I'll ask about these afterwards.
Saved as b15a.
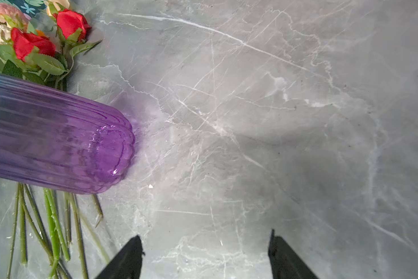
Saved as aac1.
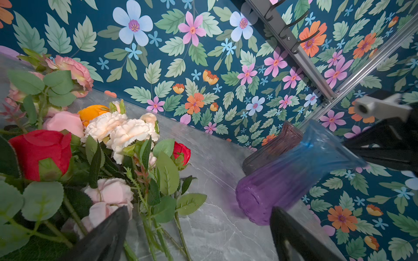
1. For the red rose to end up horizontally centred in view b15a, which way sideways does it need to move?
right
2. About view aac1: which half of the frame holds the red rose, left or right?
left
